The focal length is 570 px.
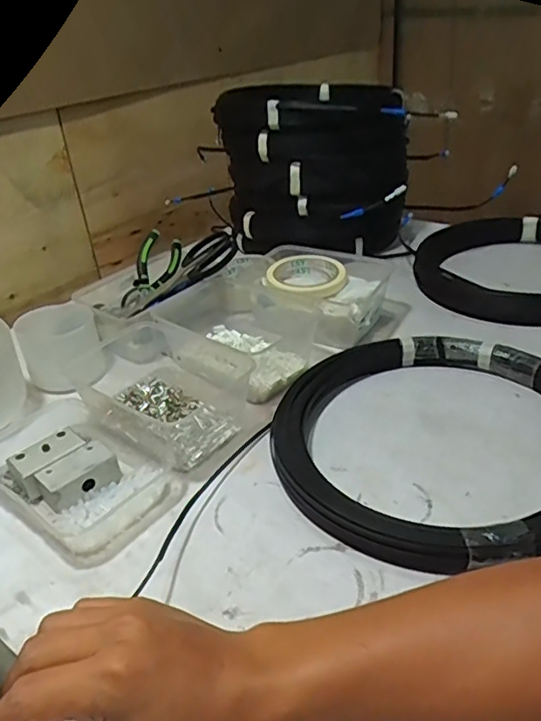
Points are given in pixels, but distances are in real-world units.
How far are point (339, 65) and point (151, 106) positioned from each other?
0.423 meters

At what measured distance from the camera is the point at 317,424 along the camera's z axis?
564 millimetres

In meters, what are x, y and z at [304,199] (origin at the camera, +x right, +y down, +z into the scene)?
(0.047, -0.225, 0.799)

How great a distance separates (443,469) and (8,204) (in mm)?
728

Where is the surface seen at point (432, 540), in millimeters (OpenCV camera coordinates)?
(113, 126, 398)

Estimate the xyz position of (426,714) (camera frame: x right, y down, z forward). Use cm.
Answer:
(7.9, 17.9, 28.9)

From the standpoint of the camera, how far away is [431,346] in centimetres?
60.9

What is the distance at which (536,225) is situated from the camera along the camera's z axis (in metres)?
0.839

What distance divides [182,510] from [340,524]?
0.458 ft

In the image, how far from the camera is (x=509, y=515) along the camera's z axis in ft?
1.449

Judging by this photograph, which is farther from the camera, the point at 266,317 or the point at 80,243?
the point at 80,243

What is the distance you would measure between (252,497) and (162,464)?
0.310ft

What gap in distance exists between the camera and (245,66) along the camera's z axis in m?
1.224

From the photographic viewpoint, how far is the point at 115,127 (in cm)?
101.3

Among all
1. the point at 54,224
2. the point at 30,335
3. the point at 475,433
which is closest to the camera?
the point at 475,433

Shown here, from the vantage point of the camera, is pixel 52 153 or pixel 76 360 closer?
pixel 76 360

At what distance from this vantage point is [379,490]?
483mm

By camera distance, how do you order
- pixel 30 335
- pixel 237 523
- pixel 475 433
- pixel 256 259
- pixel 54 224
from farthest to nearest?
pixel 54 224 → pixel 256 259 → pixel 30 335 → pixel 475 433 → pixel 237 523

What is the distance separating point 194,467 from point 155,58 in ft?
2.329

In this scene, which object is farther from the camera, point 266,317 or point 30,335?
point 266,317

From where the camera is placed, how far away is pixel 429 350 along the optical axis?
0.611 meters

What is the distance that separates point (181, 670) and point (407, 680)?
0.374 feet

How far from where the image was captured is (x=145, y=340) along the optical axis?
0.652 meters
